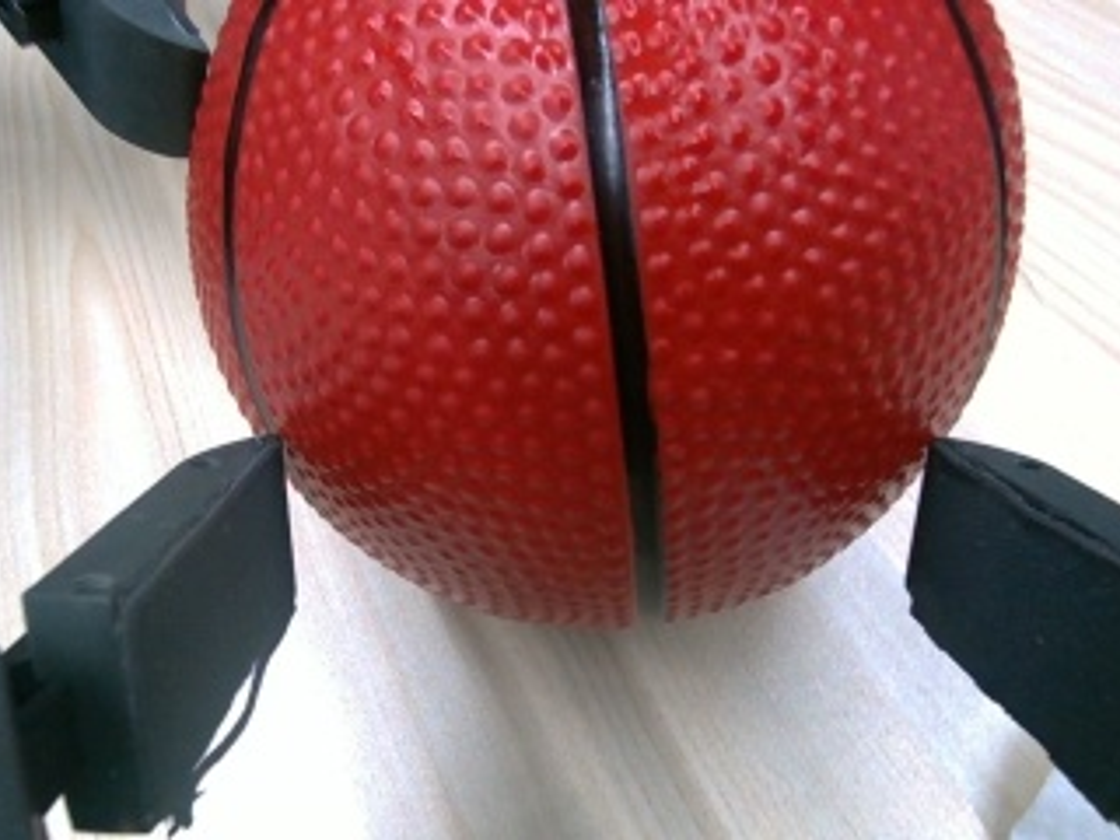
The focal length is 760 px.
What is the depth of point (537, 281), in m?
0.068
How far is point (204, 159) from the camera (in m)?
0.090
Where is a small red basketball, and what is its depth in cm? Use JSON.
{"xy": [607, 236], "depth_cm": 6.7}
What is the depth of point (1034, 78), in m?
0.251
